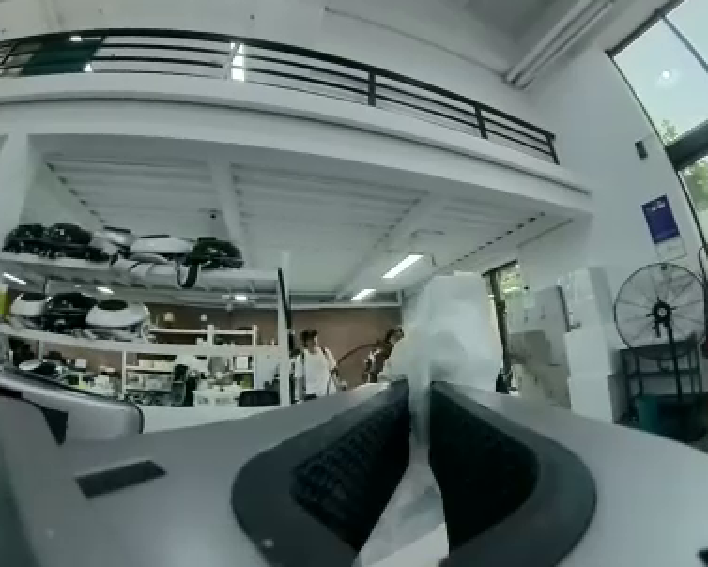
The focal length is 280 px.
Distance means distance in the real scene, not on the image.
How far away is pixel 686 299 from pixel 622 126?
2.20 m

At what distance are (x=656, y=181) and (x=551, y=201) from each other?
4.161 feet

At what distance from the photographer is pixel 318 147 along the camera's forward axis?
1.86m

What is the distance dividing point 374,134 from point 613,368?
10.463 ft

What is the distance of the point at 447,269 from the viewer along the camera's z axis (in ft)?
18.86

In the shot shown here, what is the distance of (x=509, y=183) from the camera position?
2.27m

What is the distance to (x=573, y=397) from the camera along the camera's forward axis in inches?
95.34

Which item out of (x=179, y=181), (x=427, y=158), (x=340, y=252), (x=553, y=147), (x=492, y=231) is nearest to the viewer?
(x=427, y=158)

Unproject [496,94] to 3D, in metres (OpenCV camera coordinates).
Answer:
(1.931, -2.707, 3.153)

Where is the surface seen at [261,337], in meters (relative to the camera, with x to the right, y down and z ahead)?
(-2.069, 1.201, 6.500)

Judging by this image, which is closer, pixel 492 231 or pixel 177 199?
pixel 177 199

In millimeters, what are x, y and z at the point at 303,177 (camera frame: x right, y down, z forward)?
(-496, -967, 2567)

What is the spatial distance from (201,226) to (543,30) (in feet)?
18.96

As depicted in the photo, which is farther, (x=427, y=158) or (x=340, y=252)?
(x=340, y=252)

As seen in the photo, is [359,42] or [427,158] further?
[359,42]

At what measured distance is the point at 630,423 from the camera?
1788 mm

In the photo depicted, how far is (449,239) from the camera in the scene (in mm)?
4162

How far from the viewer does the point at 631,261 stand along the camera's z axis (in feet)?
7.03

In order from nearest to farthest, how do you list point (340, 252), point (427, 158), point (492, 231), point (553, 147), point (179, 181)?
point (427, 158) → point (179, 181) → point (553, 147) → point (492, 231) → point (340, 252)

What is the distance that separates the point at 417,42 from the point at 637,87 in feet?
9.93

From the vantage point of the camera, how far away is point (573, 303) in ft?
8.68

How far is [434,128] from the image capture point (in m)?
2.05

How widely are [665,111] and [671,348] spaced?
2.72 m
